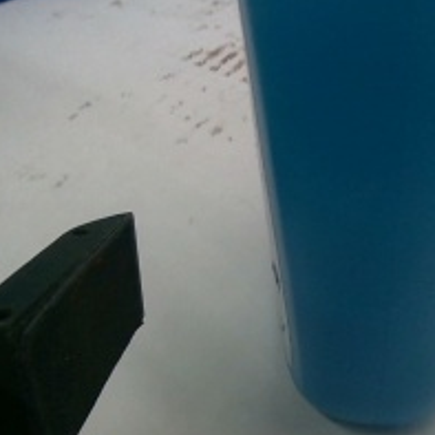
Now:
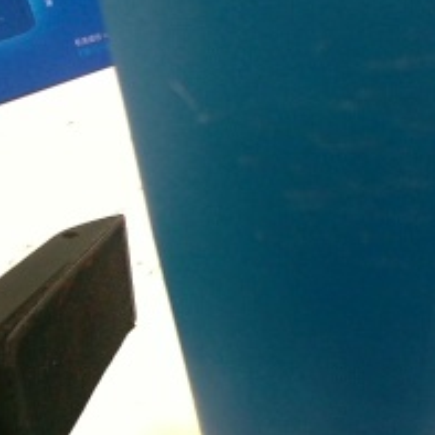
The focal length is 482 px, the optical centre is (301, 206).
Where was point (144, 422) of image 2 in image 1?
[200, 242]
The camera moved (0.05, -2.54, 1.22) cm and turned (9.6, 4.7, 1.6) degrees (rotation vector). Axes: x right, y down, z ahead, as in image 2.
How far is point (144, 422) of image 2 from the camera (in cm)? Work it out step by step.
In image 1: (200, 242)
Lens distortion: small
With the camera's turn undone = (200, 242) rotated by (-9.6, -4.7, -1.6) degrees = (157, 330)
Disparity in y = 330 − 422 = -92 px
Pixels from centre = 330 − 206 = 124 px
Depth = (focal length × move down − pixels from centre × move ahead) ÷ disparity = (482 × (-2.54) − 124 × 1.22) ÷ (-92) = (-1224.28 − 151.28) ÷ (-92) = -1375.56 ÷ (-92) = 15.0 cm
